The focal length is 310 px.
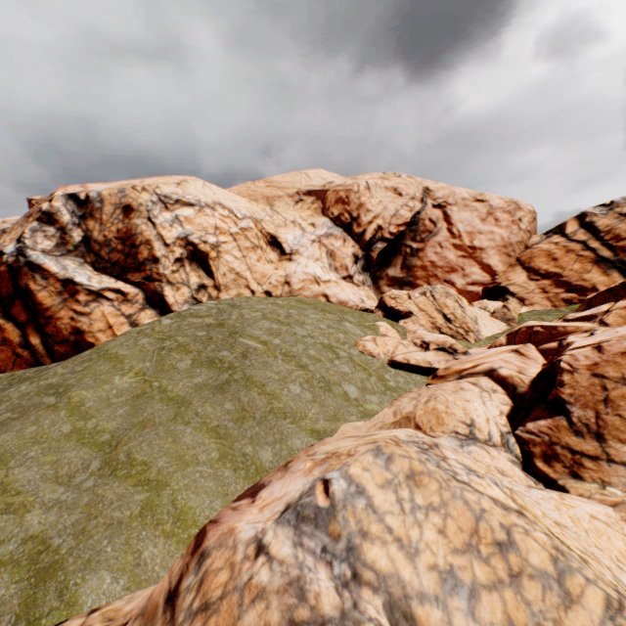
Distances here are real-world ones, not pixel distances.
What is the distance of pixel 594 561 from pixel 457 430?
5.49 metres

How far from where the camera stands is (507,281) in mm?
37000

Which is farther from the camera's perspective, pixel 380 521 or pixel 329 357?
pixel 329 357

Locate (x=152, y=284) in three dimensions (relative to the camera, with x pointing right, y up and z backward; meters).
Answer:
(-12.54, 2.25, -24.39)

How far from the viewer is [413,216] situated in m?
39.8

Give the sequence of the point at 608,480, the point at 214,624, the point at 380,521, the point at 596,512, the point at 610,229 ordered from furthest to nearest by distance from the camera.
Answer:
the point at 610,229 > the point at 608,480 > the point at 596,512 > the point at 380,521 > the point at 214,624

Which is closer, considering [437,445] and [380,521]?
[380,521]

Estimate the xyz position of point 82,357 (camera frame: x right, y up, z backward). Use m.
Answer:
(-14.40, -2.78, -19.56)

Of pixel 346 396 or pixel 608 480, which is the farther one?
pixel 346 396

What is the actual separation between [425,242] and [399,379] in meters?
26.4

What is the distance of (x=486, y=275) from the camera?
38.7 metres

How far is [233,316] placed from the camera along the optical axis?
74.9 feet

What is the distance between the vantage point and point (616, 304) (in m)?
16.9

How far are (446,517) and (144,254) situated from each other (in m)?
26.5

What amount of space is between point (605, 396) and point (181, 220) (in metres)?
28.5

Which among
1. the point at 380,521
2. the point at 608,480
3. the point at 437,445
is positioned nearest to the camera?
the point at 380,521

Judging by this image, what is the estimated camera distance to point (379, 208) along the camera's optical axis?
37.7 meters

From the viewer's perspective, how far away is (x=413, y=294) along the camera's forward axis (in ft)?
96.5

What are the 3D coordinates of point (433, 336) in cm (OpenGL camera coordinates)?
(877, -174, -2273)

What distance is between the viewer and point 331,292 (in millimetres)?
33156

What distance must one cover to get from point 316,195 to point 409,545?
41519 millimetres

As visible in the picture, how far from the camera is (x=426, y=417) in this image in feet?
39.7

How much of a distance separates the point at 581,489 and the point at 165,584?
38.6ft
